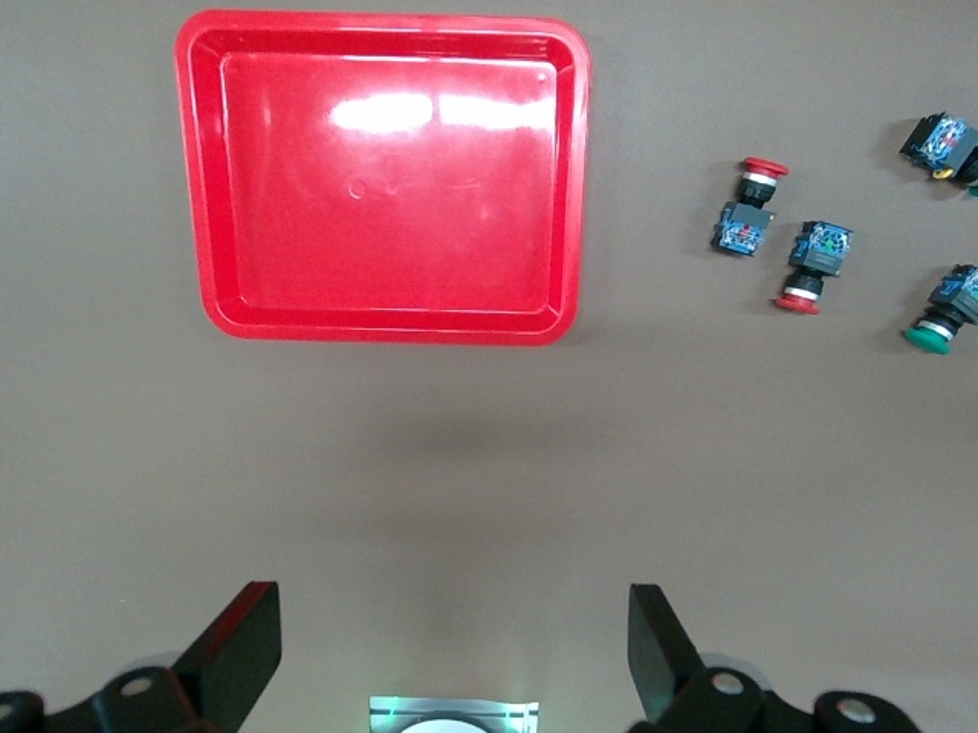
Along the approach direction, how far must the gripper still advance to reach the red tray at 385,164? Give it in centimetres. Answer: It's 36.8 cm.
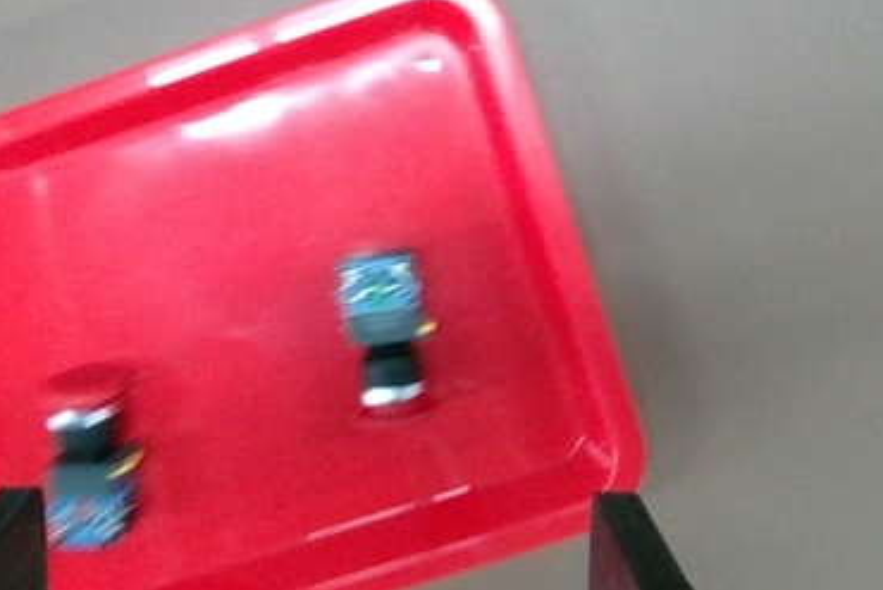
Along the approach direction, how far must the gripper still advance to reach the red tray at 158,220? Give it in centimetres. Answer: It's 27.9 cm.
